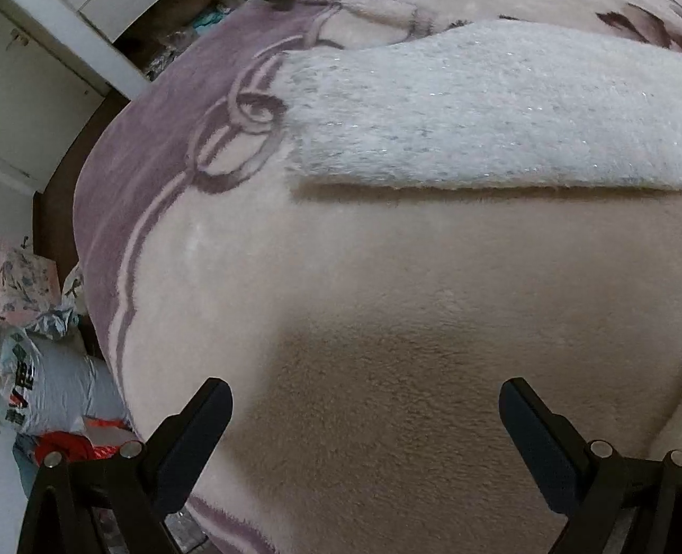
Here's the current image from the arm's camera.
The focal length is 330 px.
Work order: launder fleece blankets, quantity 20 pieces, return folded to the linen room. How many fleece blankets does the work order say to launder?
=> The work order says to launder 20 pieces.
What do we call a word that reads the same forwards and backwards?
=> A word that reads the same both ways is called a palindrome.
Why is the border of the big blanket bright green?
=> The border isn't green; it's a muted purple.
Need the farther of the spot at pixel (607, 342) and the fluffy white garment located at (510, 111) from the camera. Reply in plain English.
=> In terms of distance to the camera, between the spot at pixel (607, 342) and the fluffy white garment located at (510, 111) the larger belongs to the fluffy white garment located at (510, 111).
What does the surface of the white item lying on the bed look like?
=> It looks fuzzy, with tiny shiny flecks scattered through it.
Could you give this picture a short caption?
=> Gripper above a plush blanket
